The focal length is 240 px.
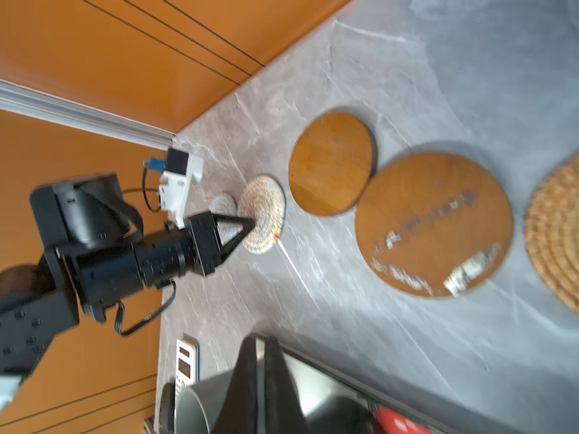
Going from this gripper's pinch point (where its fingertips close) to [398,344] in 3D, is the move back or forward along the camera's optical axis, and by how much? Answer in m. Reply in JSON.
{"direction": "forward", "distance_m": 0.130}

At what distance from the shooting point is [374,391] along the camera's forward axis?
225 mm

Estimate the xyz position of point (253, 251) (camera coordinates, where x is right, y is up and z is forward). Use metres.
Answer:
(-0.054, -0.047, 0.356)

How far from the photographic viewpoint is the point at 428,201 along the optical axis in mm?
206

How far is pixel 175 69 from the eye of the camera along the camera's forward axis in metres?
0.418

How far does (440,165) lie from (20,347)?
0.356 meters

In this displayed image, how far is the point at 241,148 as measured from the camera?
41.2 centimetres

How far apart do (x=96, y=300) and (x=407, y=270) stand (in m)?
0.283

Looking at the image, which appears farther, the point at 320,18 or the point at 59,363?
the point at 59,363

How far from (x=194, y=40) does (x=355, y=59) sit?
0.250 m

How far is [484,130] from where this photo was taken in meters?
0.195

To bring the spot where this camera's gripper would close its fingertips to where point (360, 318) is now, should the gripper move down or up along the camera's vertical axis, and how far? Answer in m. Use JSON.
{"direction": "down", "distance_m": 0.045}

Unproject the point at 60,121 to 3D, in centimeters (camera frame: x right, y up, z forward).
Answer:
(-53.4, 20.9, 50.7)

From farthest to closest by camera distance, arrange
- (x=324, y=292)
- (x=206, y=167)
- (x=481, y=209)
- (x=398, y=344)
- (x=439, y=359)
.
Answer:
(x=206, y=167) → (x=324, y=292) → (x=398, y=344) → (x=439, y=359) → (x=481, y=209)

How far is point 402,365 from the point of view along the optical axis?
0.221 m

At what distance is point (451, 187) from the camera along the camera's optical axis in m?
0.196

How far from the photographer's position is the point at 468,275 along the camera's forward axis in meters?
0.186

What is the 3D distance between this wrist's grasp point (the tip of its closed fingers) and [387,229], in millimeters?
167

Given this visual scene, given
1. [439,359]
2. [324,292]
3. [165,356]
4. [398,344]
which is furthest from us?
[165,356]

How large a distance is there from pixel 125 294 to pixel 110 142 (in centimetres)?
52.7

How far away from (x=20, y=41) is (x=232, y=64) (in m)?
0.339

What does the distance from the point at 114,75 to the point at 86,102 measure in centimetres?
16.4

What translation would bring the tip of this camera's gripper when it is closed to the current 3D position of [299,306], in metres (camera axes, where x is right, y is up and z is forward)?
(0.021, -0.053, 0.205)

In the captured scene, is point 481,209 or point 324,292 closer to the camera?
point 481,209

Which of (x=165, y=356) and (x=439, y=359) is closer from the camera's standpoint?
(x=439, y=359)

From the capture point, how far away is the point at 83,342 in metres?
0.535

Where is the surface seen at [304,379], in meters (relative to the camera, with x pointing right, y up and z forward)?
(0.015, -0.171, 0.282)
